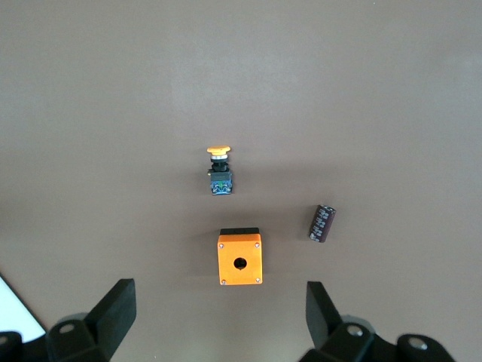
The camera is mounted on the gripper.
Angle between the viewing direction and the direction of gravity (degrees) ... 12
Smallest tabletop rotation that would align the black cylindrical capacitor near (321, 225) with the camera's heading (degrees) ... 16
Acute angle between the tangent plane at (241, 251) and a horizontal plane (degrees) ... 2
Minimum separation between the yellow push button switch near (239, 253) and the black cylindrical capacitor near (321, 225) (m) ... 0.091
